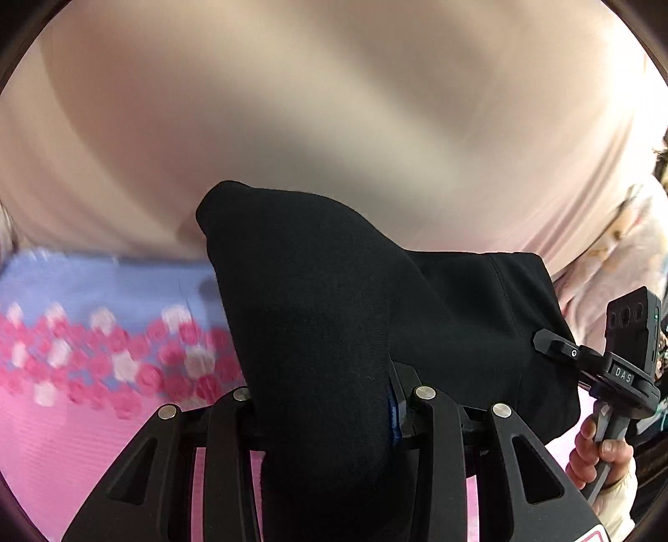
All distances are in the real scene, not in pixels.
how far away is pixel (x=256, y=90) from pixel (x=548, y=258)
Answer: approximately 622 millimeters
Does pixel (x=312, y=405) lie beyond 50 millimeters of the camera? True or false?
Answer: true
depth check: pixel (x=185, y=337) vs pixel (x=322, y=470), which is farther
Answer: pixel (x=185, y=337)
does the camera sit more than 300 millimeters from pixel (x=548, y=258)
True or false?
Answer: true
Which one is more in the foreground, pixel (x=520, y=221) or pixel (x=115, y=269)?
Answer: pixel (x=115, y=269)
